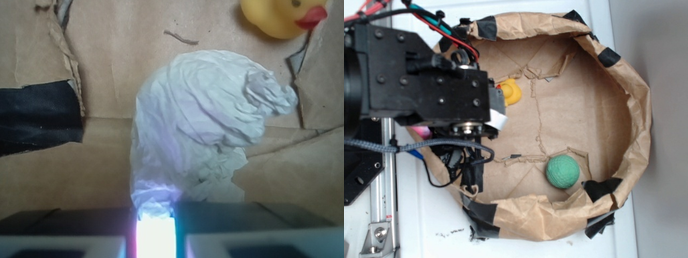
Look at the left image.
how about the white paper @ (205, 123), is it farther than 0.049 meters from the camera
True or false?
True
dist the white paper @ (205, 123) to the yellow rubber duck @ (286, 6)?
Just about 0.049 meters.
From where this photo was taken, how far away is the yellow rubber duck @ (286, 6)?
I'd estimate 0.077 meters.
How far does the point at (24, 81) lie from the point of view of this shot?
Estimated at 0.085 meters.
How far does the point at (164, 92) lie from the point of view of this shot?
Looks like 0.076 meters.
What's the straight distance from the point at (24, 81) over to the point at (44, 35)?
Straight line: 0.021 meters.
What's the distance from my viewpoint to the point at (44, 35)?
Around 0.083 meters.
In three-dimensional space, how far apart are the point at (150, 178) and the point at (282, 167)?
That's roughly 0.058 meters.
